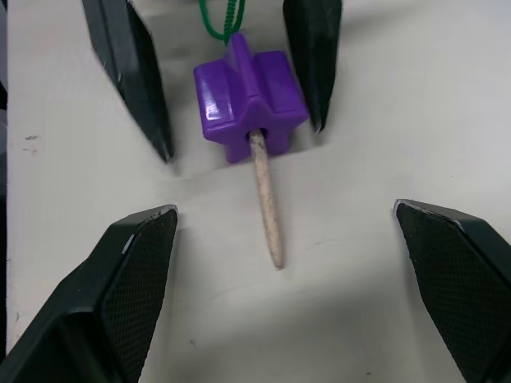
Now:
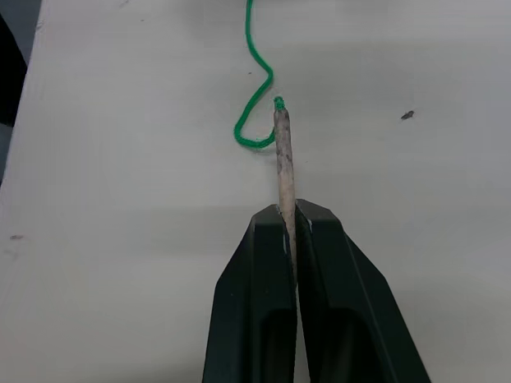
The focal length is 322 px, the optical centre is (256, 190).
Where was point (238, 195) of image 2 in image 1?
hidden
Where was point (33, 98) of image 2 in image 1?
[18, 44]
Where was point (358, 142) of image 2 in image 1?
hidden
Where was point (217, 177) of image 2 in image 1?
hidden
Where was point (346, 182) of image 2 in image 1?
hidden
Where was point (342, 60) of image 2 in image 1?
out of view
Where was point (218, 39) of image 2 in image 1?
out of view
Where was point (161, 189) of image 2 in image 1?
hidden
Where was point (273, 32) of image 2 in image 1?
out of view
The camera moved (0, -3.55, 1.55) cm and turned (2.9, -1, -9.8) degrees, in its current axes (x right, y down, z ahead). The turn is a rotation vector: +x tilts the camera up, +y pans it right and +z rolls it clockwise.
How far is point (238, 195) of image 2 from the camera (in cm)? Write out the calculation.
Match in image 1: hidden, so can't triangulate
Depth by eye: about 10.5 cm
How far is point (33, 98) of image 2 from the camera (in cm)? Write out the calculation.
Match in image 1: (18, 44)
Lens distortion: small
With the camera's turn undone = (18, 44) rotated by (-2.9, 1, 9.8) degrees = (58, 29)
Disparity in y = 29 - 98 = -69 px
Pixels from centre = 29 - 190 = -161 px
Depth = (focal length * move down - pixels from centre * move ahead) / disparity = (322 * (-3.55) - (-161) * 1.55) / (-69) = (-1143.1 - (-249.55)) / (-69) = -893.55 / (-69) = 12.9 cm
